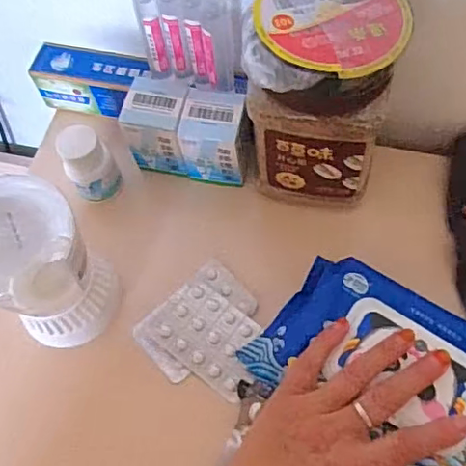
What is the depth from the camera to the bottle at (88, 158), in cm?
45.0
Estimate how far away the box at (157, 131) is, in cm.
46.5
